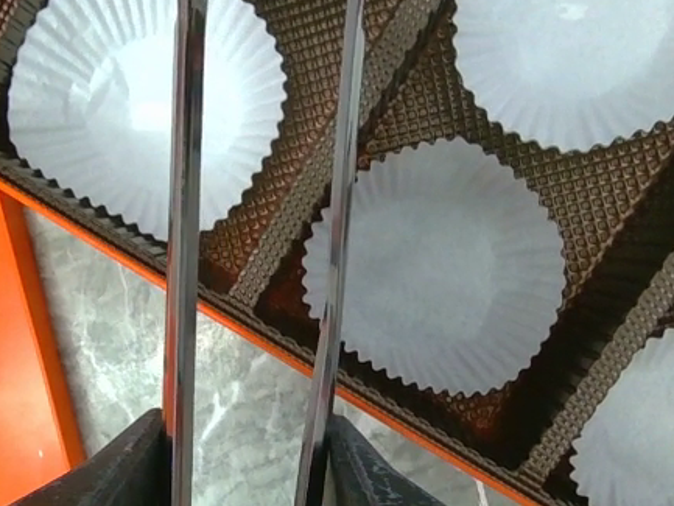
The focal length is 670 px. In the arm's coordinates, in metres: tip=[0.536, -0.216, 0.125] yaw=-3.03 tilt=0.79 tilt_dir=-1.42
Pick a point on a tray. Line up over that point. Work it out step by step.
Tray: at (643, 196)
Spot straight below the gripper: (271, 368)
Offset right in the image ≈ 0.121 m
Offset up in the image ≈ 0.061 m
Image right, in the arm's axes = (cos(yaw), sin(yaw)) = (cos(-3.03), sin(-3.03)) = (-0.994, -0.111)
Image up, in the arm's axes = (-sin(yaw), cos(yaw)) = (0.111, -0.994)
Move = offset right × image right + offset up × image up = 0.121 × (-0.994, -0.111) + 0.061 × (0.111, -0.994) = (-0.114, -0.074) m
New position = tip + move = (0.536, -0.216) + (-0.114, -0.074) = (0.422, -0.290) m
Distance to move = √((-0.114)² + (-0.074)²) = 0.136 m
Lined up before the move (within 0.02 m)? 0.136 ≥ 0.02, so no
